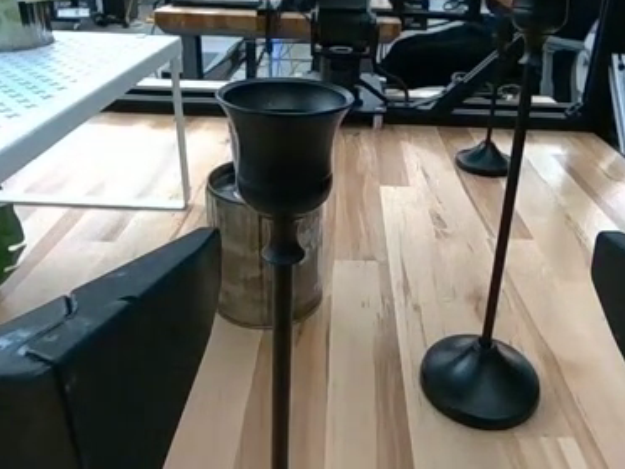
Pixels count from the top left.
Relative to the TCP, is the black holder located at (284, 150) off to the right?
no
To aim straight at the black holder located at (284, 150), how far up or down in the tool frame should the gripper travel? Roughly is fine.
2 cm up
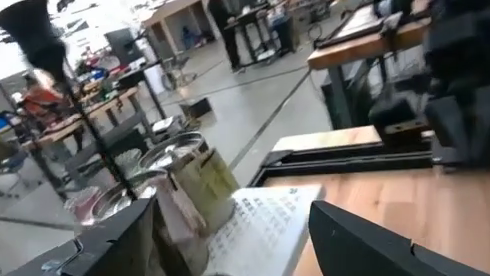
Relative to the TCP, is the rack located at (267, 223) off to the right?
yes
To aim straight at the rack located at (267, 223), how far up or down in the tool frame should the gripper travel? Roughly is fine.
12 cm down
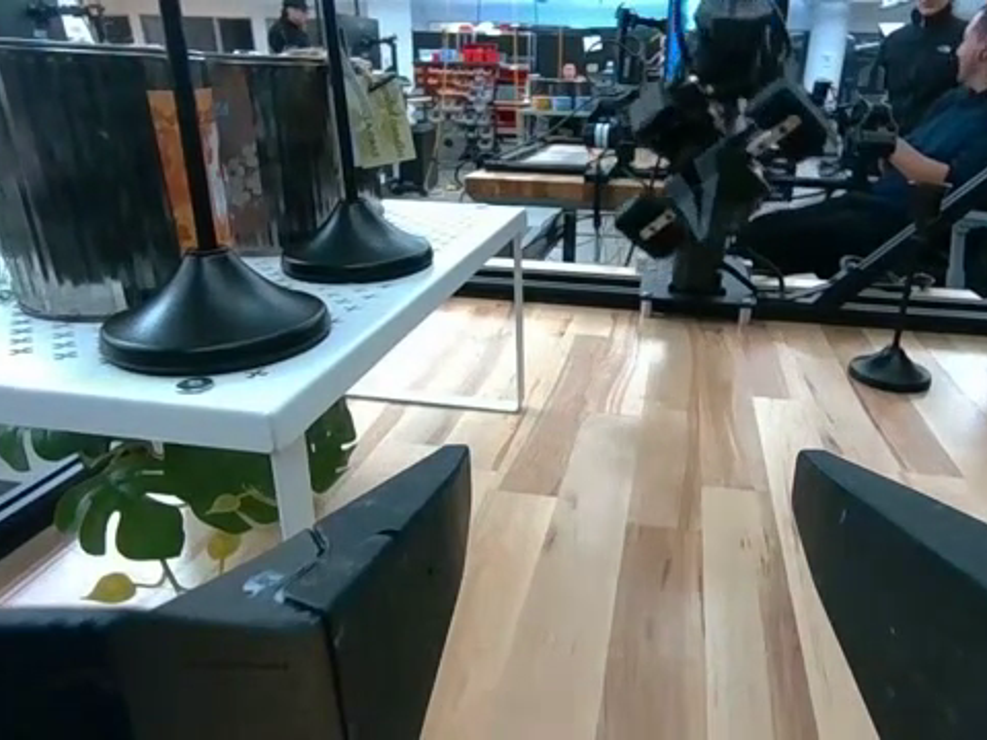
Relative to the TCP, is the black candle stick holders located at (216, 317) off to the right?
no
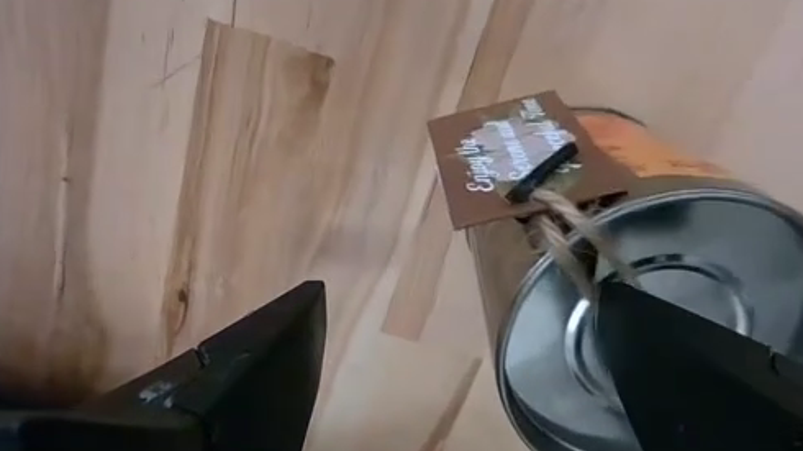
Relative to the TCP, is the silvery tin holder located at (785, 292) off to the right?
yes
